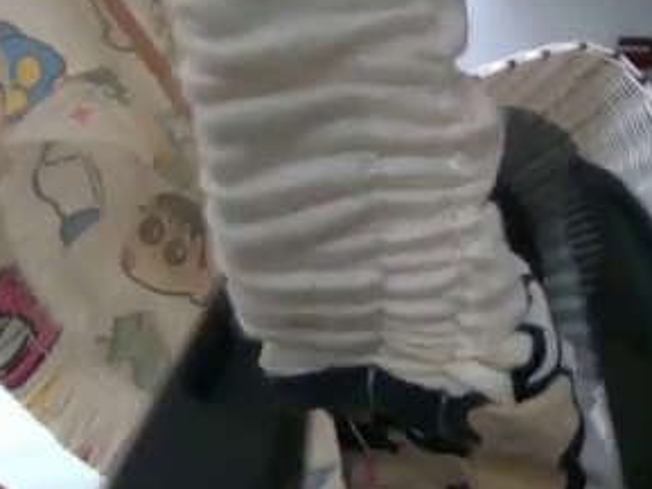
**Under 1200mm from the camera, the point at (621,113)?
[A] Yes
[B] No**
A

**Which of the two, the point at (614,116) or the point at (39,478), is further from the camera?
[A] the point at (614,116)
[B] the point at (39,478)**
B

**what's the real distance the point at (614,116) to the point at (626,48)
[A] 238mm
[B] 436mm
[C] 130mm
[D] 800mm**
B

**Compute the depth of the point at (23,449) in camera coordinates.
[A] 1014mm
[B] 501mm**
A

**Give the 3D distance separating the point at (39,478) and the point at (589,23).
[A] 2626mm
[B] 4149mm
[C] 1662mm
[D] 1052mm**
D

